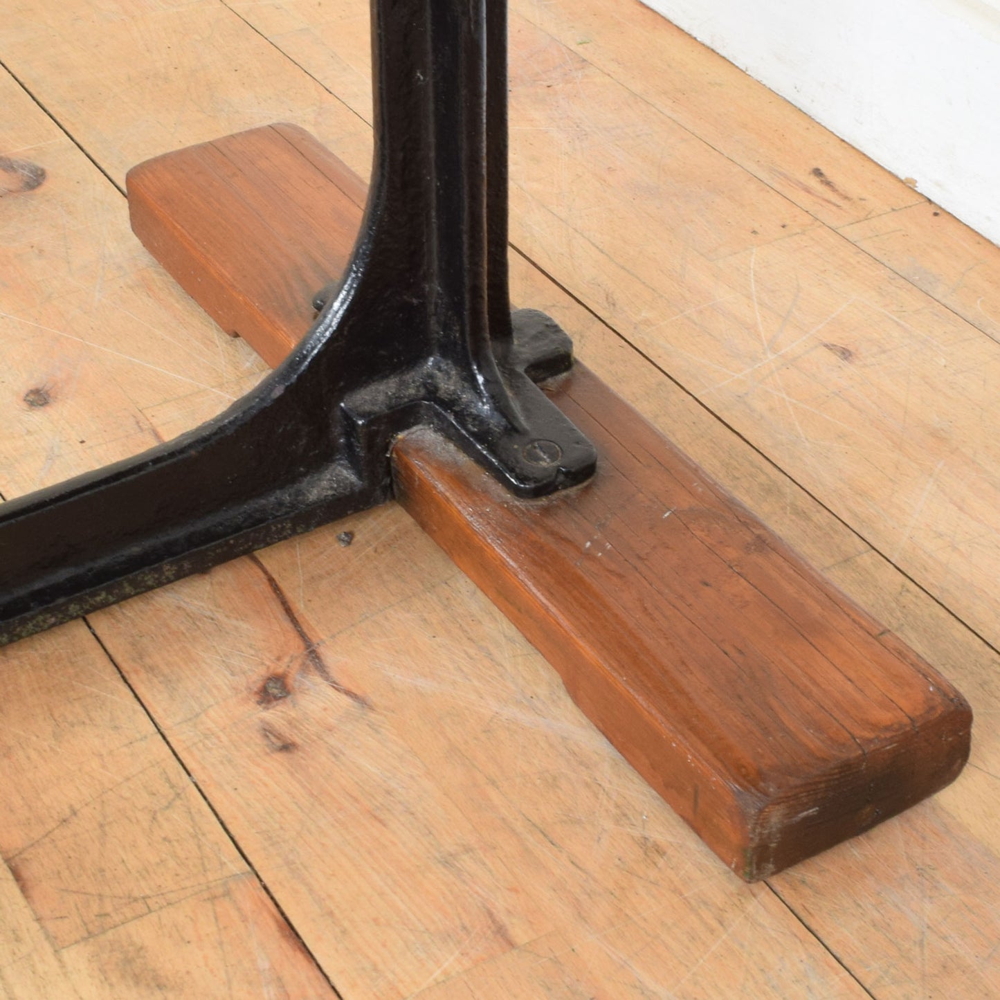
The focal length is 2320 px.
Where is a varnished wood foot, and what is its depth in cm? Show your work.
Location: (602, 551)
Edges: (152, 161), (902, 809)
Apparent size = √((902 − 152)² + (809 − 161)²) = 991 px
Actual size ≈ 40.0 cm
Depth = focal length × actual size ÷ apparent size = 2320 × 40.0 ÷ 991 = 93.6 cm
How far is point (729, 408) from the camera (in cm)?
111.5
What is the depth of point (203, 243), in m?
1.127
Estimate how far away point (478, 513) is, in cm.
97.3
